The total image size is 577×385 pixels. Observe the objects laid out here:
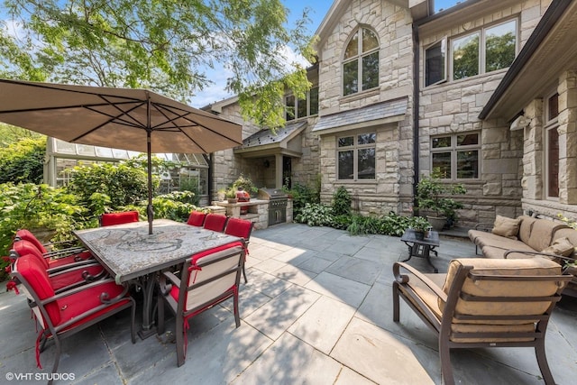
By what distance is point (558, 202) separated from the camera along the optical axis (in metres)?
3.70

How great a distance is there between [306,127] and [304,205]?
12.2 feet

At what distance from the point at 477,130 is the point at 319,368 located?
301 inches

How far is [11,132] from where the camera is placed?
1303 cm

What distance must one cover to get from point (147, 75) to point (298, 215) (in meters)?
6.27

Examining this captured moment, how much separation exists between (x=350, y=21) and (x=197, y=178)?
856 cm

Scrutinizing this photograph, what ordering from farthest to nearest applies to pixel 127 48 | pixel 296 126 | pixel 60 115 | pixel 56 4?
pixel 296 126, pixel 127 48, pixel 56 4, pixel 60 115

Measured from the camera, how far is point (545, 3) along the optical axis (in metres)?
5.25

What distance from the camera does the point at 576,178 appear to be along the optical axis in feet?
10.7

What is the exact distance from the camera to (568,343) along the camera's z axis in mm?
2072

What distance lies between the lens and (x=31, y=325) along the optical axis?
7.55ft

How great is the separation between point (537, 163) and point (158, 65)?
887 cm

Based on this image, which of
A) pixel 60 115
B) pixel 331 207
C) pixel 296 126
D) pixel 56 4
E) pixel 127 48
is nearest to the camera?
pixel 60 115

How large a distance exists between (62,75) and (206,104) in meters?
4.35

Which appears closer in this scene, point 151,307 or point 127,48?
point 151,307

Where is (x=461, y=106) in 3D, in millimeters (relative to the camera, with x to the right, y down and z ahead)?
(5197, -2578, 6289)

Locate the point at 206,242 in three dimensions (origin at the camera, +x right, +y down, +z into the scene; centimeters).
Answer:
(-103, 64, 264)

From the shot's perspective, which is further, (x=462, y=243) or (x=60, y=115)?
(x=462, y=243)

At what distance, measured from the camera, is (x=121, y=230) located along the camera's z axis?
10.6 ft

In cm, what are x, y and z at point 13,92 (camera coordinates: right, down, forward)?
(-260, -95, 197)

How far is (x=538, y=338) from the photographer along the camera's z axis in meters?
1.66

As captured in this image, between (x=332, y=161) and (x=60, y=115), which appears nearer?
(x=60, y=115)

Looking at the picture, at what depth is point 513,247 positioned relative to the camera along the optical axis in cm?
355
